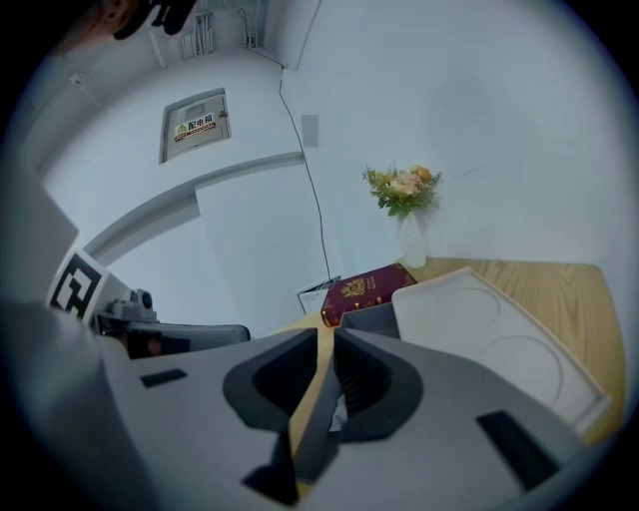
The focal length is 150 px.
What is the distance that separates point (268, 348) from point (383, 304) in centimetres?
20.6

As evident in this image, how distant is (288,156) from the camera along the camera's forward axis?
2.571ft

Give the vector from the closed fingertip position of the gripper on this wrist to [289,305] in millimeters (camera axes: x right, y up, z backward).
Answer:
(-179, -246, -719)

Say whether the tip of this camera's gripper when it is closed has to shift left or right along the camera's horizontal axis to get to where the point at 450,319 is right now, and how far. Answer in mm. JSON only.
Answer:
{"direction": "right", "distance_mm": 150}

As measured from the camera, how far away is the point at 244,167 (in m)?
0.720

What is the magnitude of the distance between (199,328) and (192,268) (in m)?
0.922

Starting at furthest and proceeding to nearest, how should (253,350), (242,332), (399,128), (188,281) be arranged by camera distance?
(188,281) > (399,128) > (242,332) > (253,350)

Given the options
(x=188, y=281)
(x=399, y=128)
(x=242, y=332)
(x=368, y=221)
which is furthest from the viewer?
(x=188, y=281)

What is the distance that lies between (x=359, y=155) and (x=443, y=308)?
0.618 metres

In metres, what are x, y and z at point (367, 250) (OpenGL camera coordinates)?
(0.233, 0.018, -0.740)

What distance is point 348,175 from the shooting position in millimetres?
659

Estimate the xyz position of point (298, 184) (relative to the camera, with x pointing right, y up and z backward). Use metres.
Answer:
(-0.138, 0.406, -0.828)

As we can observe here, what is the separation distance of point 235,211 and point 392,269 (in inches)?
30.73

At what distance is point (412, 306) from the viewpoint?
180 mm

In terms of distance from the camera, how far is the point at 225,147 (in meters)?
0.648

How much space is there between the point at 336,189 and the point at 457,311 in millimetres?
781

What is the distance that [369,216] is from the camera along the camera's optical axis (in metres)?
0.638

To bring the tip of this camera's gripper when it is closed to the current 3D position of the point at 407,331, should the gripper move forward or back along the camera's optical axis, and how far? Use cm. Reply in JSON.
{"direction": "forward", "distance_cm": 4.3}

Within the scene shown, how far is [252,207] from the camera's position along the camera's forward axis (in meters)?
0.749

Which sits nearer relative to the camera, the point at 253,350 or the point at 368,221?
the point at 253,350

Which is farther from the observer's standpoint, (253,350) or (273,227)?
(273,227)

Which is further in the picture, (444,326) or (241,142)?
(241,142)

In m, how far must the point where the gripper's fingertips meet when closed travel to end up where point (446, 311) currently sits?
0.160

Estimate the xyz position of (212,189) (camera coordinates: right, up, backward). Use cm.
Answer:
(-59.1, 34.9, -67.4)

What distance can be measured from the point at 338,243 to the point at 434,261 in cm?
57.1

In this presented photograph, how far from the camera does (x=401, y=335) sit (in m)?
0.149

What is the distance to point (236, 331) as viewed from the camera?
0.109 m
